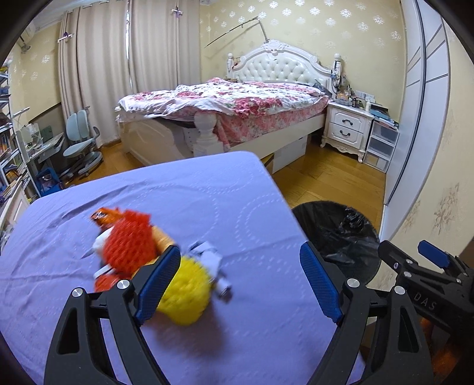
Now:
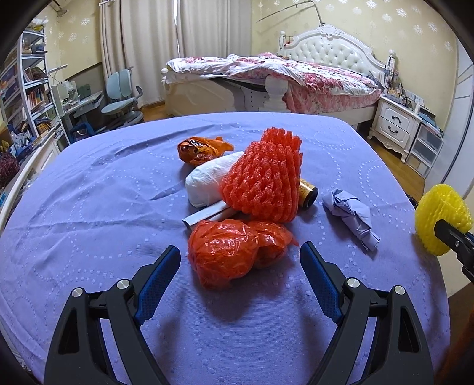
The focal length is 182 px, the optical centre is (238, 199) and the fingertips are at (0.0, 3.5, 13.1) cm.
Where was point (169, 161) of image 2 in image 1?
[93, 226]
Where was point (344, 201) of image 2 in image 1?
[199, 253]
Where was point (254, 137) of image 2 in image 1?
[154, 194]
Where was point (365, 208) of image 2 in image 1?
[215, 259]
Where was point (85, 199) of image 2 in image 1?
[46, 257]
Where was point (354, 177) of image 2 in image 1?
[232, 221]
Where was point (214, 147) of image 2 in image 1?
[113, 217]
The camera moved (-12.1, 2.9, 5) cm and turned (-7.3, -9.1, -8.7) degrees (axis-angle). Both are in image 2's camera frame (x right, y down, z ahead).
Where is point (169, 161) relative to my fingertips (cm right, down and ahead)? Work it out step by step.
In image 1: (93, 226)
Lens distortion: too large to triangulate
Depth ≈ 23.3 cm
Right of the camera ≈ -9.4 cm
Down from the camera ≈ -5.1 cm
From the fingertips = (right, down, depth) - fingertips = (-9.4, -5.1, 23.3) - (0.0, 3.5, 13.1) = (-9.4, -8.6, 10.2) cm
Between the fingers? no
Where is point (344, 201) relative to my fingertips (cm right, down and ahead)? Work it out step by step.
In image 1: (199, 253)
Lens distortion: too large to triangulate
Depth ≈ 15.5 cm
Right of the camera ≈ 10.3 cm
Down from the camera ≈ 0.2 cm
From the fingertips = (right, down, depth) - fingertips = (10.3, 0.2, 15.5) - (0.0, 3.5, 13.1) = (10.3, -3.3, 2.4) cm
Between the fingers? no
